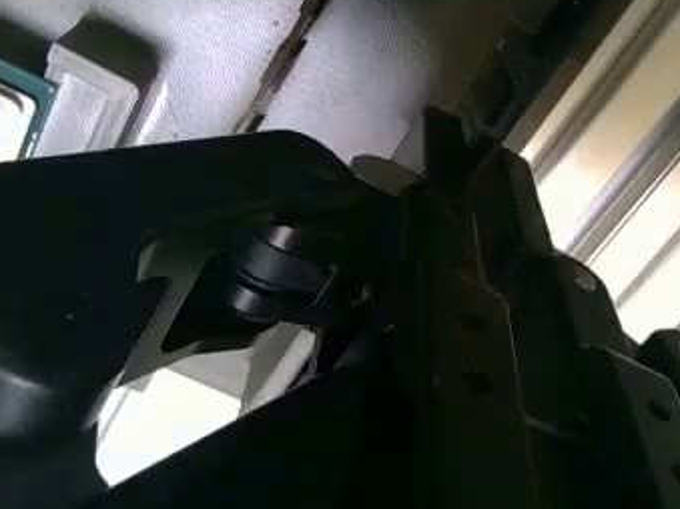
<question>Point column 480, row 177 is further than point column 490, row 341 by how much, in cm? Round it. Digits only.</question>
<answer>5</answer>
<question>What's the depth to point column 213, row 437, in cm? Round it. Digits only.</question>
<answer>8</answer>
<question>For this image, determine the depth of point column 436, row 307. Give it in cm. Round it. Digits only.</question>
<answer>9</answer>
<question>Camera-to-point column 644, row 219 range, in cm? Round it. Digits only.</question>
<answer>18</answer>
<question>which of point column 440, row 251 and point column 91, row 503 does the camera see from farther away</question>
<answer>point column 440, row 251</answer>
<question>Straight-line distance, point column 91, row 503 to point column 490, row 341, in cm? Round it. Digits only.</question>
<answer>4</answer>
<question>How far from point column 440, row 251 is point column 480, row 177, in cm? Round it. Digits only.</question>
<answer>4</answer>
